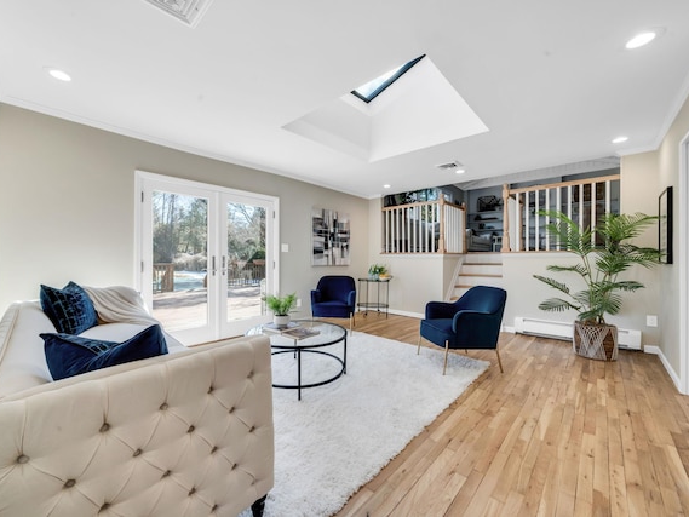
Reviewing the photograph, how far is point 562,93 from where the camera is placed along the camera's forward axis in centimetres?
243

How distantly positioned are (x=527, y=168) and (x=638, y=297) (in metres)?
2.02

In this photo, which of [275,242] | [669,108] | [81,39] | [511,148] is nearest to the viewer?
[81,39]

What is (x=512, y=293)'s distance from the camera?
15.0 feet

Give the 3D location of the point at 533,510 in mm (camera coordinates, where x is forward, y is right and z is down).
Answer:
(1396, 831, 1113)

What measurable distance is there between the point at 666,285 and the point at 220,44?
14.5ft

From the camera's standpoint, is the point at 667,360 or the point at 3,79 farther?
the point at 667,360

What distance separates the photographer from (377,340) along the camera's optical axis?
3.89 meters

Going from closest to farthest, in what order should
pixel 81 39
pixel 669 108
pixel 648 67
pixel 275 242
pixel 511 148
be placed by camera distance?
pixel 81 39 < pixel 648 67 < pixel 669 108 < pixel 511 148 < pixel 275 242

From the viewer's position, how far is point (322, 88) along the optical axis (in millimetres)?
2290

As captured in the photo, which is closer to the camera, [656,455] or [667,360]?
[656,455]

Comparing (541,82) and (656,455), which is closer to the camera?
(656,455)

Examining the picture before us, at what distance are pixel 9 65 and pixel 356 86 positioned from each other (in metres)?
2.37

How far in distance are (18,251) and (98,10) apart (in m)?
2.10

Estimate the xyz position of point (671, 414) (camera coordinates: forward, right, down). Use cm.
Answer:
(225, 229, 109)

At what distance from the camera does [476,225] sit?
848 cm

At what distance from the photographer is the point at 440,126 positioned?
3.39 meters

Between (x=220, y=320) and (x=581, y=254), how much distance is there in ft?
14.3

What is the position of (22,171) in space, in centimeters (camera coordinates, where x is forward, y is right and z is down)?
(248, -271, -73)

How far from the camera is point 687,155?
2.57 m

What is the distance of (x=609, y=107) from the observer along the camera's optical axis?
105 inches

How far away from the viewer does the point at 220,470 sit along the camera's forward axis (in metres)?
1.06

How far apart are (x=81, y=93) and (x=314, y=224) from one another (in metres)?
3.23
